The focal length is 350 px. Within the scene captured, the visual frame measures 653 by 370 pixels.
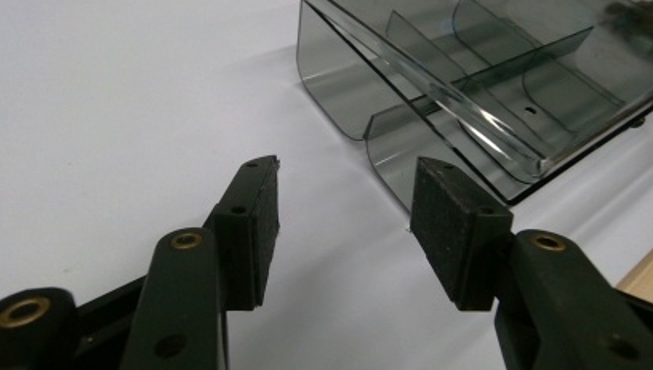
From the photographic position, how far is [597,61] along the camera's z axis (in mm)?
221

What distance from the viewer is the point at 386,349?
0.395ft

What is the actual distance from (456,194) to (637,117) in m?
0.115

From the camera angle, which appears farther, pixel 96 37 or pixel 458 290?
pixel 96 37

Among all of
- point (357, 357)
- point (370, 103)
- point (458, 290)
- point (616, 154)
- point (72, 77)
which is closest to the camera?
point (458, 290)

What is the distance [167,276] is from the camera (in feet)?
0.198

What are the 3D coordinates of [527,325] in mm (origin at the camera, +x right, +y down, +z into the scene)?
(39, 28, 68)

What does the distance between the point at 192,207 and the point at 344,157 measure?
0.232 ft

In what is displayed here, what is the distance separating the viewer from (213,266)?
0.207 feet

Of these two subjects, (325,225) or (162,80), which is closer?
(325,225)

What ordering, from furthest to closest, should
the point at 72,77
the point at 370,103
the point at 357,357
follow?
the point at 72,77
the point at 370,103
the point at 357,357

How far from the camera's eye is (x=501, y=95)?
0.201 meters

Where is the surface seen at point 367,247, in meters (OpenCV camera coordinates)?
(0.016, 0.025, 0.141)

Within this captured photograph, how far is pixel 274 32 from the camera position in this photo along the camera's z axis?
209 millimetres

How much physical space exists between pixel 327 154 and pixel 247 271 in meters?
0.094

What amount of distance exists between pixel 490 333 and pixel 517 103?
0.442 feet

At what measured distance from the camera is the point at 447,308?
0.434 feet

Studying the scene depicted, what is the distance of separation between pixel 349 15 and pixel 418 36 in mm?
54

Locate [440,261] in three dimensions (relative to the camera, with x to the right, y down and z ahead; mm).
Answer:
(29, 20, 89)

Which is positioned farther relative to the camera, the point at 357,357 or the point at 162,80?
the point at 162,80

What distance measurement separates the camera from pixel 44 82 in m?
0.161

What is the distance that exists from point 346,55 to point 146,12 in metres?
0.137

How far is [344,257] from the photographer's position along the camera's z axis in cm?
13.7
